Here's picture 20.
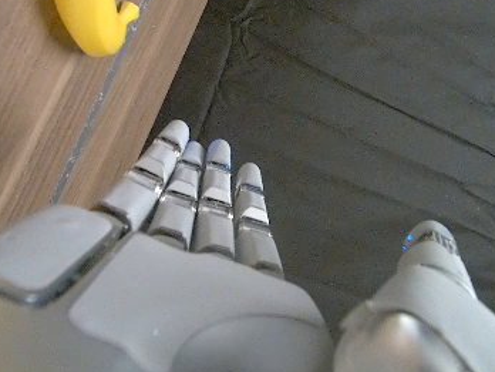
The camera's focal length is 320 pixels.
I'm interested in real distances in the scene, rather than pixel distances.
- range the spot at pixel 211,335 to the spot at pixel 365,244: 66.5 cm
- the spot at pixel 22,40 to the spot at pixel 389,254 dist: 68.5 cm
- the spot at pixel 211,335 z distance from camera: 5.8 cm
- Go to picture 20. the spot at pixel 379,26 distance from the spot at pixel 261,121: 31.8 cm
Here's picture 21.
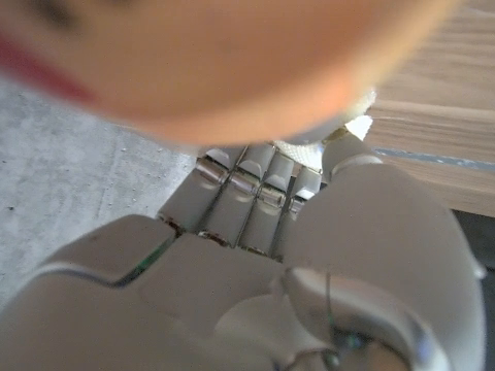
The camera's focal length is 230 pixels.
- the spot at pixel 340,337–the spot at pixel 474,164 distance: 22.6 cm
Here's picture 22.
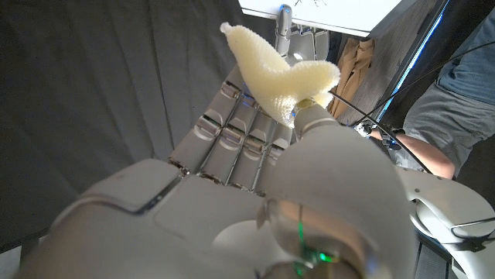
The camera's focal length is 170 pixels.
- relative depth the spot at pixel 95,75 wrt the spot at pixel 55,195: -9.4 cm
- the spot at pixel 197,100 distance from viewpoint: 75.3 cm
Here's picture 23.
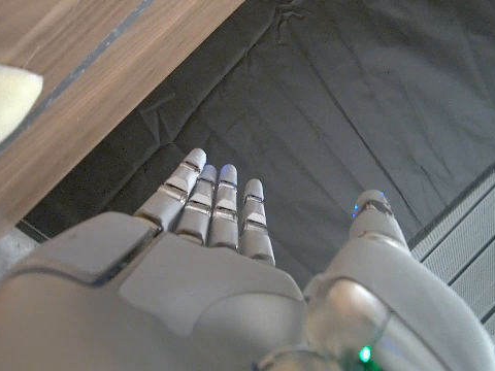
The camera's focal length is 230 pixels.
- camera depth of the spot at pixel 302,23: 58.5 cm
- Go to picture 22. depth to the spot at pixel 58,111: 50.0 cm
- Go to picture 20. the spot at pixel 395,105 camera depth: 67.0 cm
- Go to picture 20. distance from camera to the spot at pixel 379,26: 66.1 cm
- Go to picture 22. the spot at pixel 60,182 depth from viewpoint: 59.1 cm
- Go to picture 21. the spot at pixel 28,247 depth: 37.0 cm
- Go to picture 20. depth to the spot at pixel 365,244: 66.5 cm
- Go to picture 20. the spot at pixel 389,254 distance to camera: 67.3 cm
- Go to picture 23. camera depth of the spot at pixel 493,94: 70.9 cm
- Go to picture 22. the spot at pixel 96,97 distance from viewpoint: 53.7 cm
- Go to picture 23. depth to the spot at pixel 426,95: 67.5 cm
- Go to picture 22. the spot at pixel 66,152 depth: 55.8 cm
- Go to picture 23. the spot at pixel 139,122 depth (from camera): 56.0 cm
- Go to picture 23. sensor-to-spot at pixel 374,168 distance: 69.2 cm
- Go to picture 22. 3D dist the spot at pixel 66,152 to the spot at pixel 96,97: 19.8 cm
